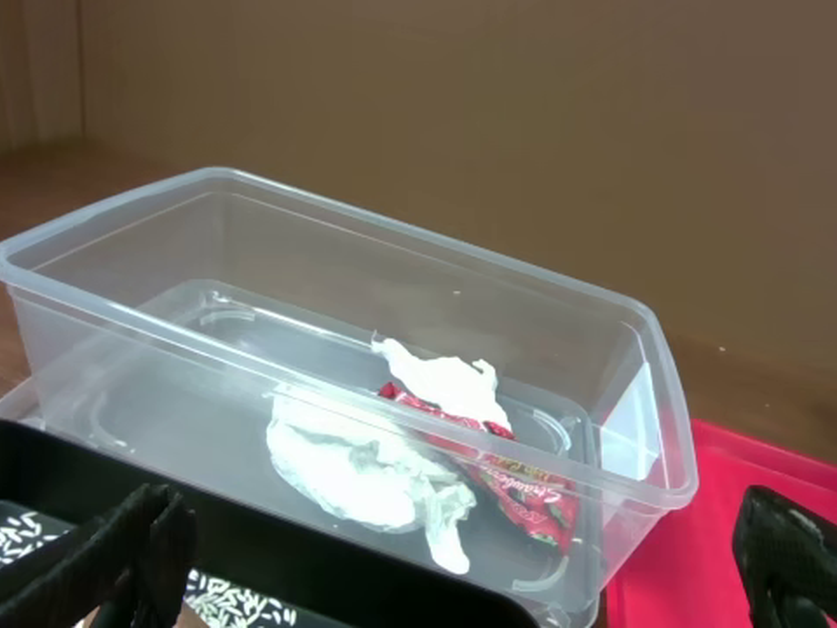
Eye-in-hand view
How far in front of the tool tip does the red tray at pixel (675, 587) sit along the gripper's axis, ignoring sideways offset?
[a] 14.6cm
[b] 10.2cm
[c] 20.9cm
a

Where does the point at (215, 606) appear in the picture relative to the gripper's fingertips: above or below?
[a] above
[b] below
b

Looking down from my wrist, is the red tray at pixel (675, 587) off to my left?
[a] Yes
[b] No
b

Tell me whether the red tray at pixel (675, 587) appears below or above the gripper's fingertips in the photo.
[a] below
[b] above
a

